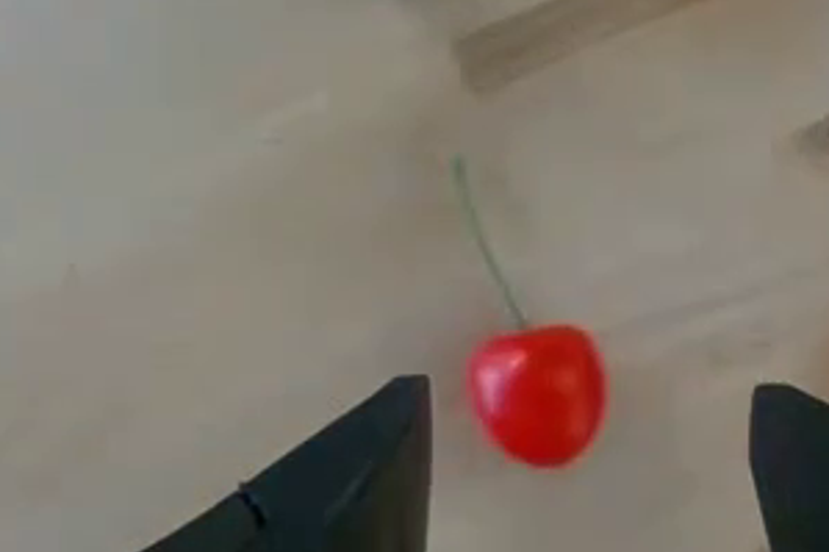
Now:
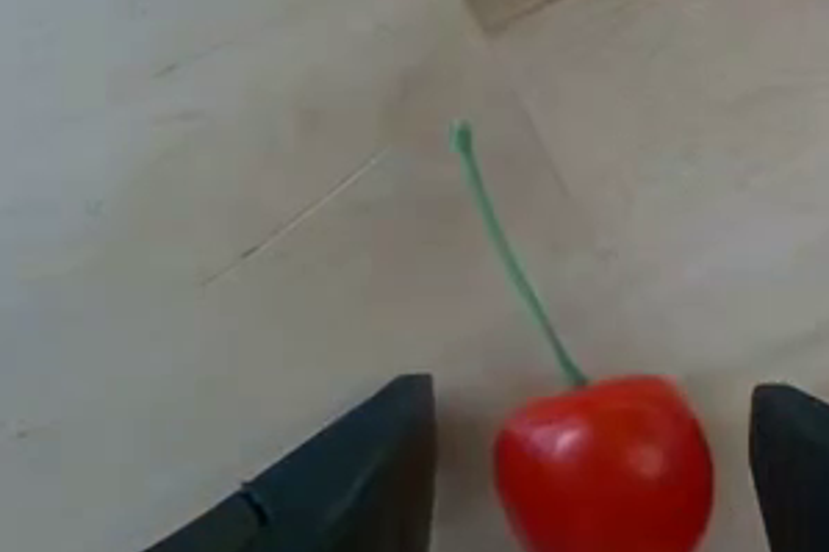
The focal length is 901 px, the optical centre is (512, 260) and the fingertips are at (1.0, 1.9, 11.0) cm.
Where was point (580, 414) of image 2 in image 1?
[523, 347]
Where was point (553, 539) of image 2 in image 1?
[500, 417]
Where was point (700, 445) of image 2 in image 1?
[600, 370]
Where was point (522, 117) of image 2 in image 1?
[498, 151]
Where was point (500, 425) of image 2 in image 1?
[469, 353]
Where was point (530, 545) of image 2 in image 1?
[486, 422]
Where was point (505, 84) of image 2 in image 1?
[488, 129]
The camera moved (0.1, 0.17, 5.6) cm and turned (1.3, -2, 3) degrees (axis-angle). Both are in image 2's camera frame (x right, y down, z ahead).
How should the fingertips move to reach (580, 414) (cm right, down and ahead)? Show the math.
Match in image 1: (523, 347)
Lens distortion: small
With the camera's turn undone = (523, 347) rotated by (-1.3, 2, -3) degrees = (560, 366)
Shift in y = 366 - 414 = -48 px
Pixels from centre = 366 - 260 = 106 px
Depth = (focal length * move down - pixels from centre * move ahead) / shift = (901 * 0.17 - 106 * 5.6) / (-48) = (153.17 - 593.6) / (-48) = -440.43 / (-48) = 9.2 cm
Right of the camera = (x - centre x) * depth / focal length = (580 - 512) * 9.2 / 901 = 0.7 cm
Down from the camera = (y - centre y) * depth / focal length = (414 - 260) * 9.2 / 901 = 1.6 cm
Offset = (right, down, depth) - fingertips = (0.7, 1.6, 9.2) - (1.0, 1.9, 11.0) = (-0.3, -0.3, -1.8) cm
Between the fingers? yes
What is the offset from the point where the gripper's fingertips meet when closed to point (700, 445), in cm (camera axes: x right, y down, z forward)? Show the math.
Match in image 1: (600, 370)
Lens distortion: small
With the camera's turn undone = (600, 370) rotated by (-1.3, 2, -3) degrees = (638, 386)
Shift in x = 638 - 700 = -62 px
Pixels from centre = 638 - 512 = 126 px
Depth = (focal length * move right - pixels from centre * move ahead) / shift = (901 * 0.1 - 126 * 5.6) / (-62) = (90.1 - 705.6) / (-62) = -615.5 / (-62) = 9.9 cm
Right of the camera = (x - centre x) * depth / focal length = (700 - 512) * 9.9 / 901 = 2.1 cm
Down from the camera = (y - centre y) * depth / focal length = (445 - 260) * 9.9 / 901 = 2.0 cm
Offset = (right, down, depth) - fingertips = (2.1, 2.0, 9.9) - (1.0, 1.9, 11.0) = (1.1, 0.1, -1.1) cm
Between the fingers? yes
